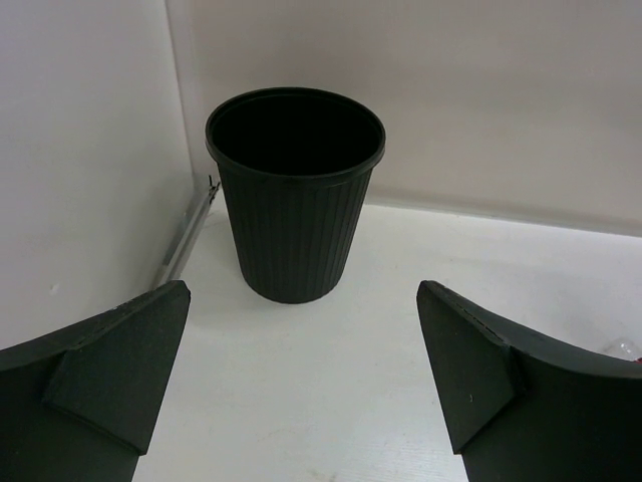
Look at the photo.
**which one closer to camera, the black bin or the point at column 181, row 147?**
The black bin

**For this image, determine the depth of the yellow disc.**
No yellow disc in view, so I can't say.

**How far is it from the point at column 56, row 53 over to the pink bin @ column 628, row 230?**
The camera can't see the pink bin from here.

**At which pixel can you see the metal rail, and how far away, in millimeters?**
column 186, row 246, 753 millimetres

